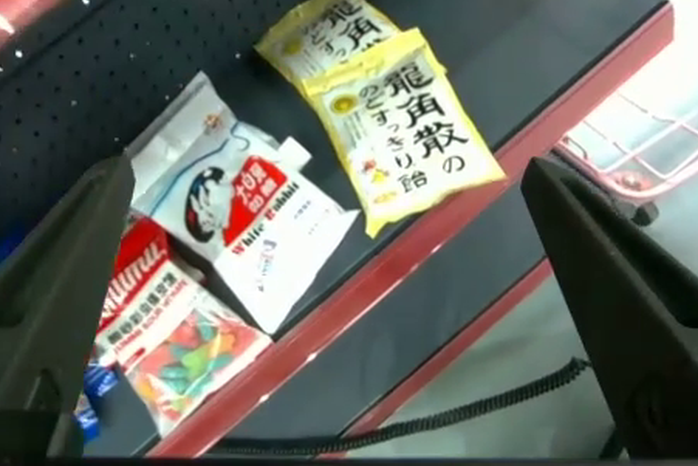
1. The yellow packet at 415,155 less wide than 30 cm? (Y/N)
Y
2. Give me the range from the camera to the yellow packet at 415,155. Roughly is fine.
Roughly 0.47 m
